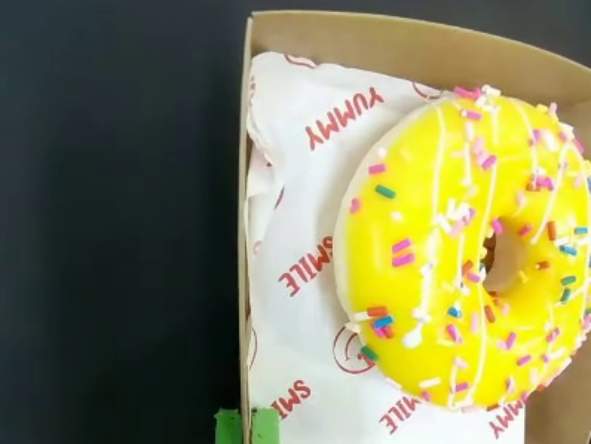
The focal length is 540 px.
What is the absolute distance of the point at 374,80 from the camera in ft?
0.469

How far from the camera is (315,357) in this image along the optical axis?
147mm

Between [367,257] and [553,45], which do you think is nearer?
[367,257]

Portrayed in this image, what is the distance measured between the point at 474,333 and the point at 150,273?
8.8cm

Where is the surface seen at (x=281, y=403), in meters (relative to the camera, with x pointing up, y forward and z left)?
(-0.051, 0.146, 0.004)

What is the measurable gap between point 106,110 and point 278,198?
5.2 centimetres

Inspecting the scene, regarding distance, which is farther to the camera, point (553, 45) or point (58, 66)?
point (553, 45)

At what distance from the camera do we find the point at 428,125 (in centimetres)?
12.7

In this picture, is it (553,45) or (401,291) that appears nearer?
(401,291)

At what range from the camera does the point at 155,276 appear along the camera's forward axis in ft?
0.477

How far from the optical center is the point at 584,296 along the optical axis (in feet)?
0.450

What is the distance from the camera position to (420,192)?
0.124 meters

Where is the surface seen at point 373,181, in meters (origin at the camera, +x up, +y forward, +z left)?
(0.010, 0.128, -0.019)

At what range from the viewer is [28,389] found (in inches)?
5.49

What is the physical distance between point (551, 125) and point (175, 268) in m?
0.111

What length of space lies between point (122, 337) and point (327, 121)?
8.2 cm

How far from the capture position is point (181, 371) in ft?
0.491
